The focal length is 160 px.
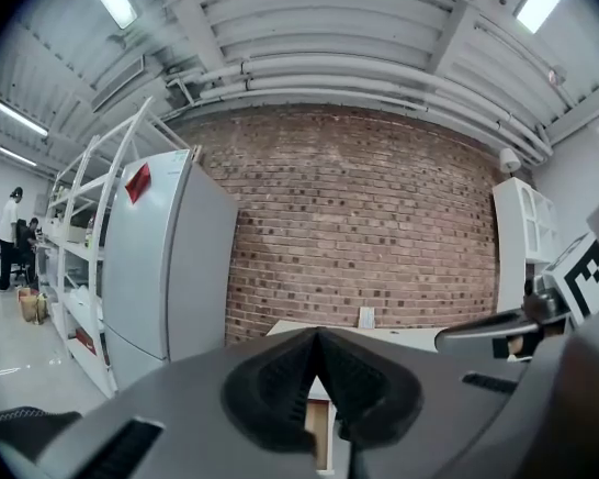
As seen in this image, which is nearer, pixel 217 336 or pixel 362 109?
pixel 217 336

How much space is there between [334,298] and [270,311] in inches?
16.62

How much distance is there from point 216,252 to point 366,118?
155.4cm

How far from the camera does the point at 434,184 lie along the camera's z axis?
1.03 meters

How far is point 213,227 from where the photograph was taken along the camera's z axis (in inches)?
32.91

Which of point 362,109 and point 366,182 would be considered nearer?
point 366,182

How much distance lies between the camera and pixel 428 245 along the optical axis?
3.163 feet

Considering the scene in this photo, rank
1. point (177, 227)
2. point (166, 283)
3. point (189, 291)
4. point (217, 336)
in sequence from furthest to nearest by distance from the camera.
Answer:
point (217, 336)
point (189, 291)
point (177, 227)
point (166, 283)

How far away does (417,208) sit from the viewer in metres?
1.02

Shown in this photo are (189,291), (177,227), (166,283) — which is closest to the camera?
(166,283)

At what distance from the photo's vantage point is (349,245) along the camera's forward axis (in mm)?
1031

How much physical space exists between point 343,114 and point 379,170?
2.033ft

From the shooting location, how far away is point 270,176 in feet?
3.86

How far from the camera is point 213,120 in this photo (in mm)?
1374

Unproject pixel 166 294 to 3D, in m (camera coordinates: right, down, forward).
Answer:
(-0.524, 0.207, 0.536)

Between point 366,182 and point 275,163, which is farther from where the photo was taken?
point 275,163

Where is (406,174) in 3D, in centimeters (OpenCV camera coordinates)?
(79.7, -50.7, 106.7)

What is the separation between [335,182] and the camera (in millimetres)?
1114

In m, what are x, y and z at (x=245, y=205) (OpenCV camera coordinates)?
(-0.390, -0.241, 1.160)

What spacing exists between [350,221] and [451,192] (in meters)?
0.91

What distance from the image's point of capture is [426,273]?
0.94 metres

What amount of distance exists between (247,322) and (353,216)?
100.8 centimetres

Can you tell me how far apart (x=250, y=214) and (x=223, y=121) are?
105.8cm
